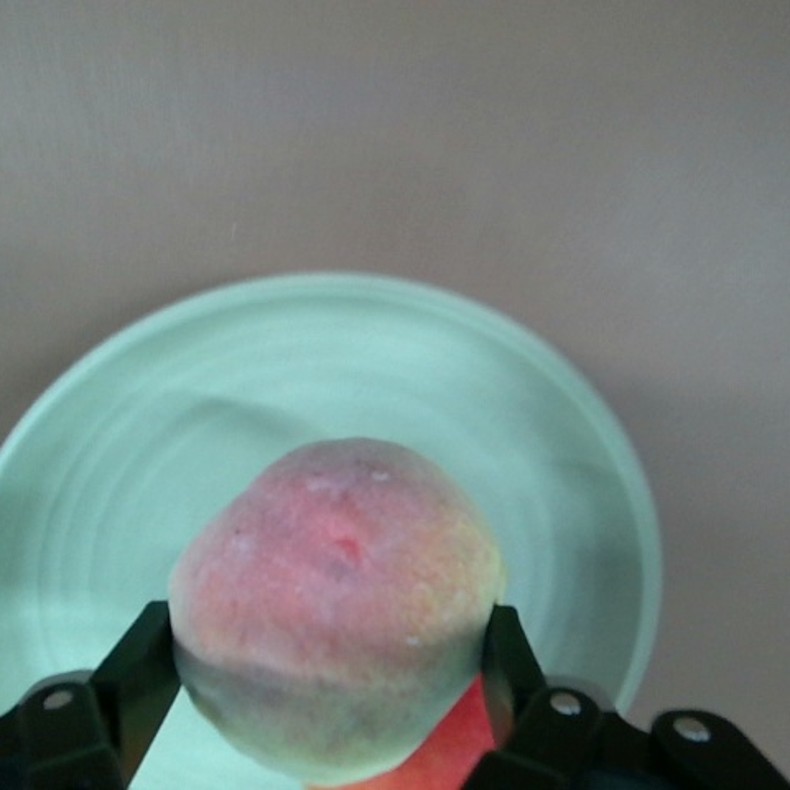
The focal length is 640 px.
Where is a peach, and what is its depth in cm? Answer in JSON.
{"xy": [331, 601], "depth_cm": 12.0}
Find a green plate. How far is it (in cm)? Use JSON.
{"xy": [163, 423], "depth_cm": 20.7}
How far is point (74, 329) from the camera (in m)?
0.205
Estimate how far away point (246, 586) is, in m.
0.123
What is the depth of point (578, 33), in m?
0.204
